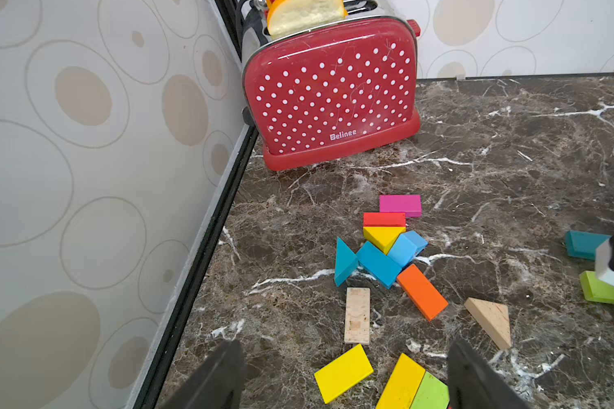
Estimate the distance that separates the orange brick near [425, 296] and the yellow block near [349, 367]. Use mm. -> 116 millimetres.
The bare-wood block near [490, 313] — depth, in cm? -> 29.8 centimetres.
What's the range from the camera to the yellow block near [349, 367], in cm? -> 30.2 centimetres.
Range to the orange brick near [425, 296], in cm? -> 33.0 centimetres.
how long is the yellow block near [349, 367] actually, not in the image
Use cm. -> 6.0 centimetres.
